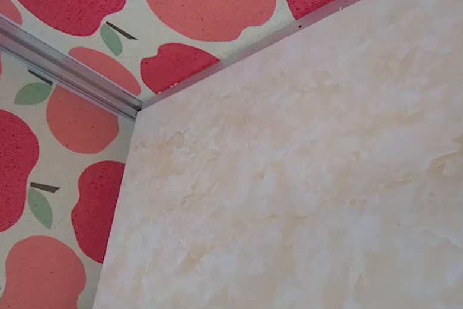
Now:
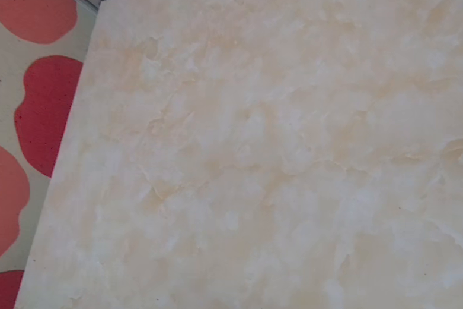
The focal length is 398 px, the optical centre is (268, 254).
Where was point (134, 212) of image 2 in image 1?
[174, 276]
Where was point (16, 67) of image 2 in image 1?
[72, 175]
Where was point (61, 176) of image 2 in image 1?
[112, 259]
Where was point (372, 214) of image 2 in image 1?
[376, 235]
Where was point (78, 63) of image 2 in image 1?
[121, 164]
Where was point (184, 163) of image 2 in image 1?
[213, 225]
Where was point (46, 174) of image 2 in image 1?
[99, 260]
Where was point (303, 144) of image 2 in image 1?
[311, 188]
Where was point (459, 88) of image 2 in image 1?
[433, 116]
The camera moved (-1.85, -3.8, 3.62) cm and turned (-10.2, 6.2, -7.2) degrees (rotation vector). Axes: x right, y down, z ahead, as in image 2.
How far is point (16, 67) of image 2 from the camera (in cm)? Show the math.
Match in image 1: (72, 175)
Lens distortion: small, but non-square pixels can throw off triangulation
Depth: about 60.1 cm
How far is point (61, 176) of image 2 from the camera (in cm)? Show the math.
Match in image 1: (112, 259)
Lens distortion: small, but non-square pixels can throw off triangulation
Depth: about 59.0 cm
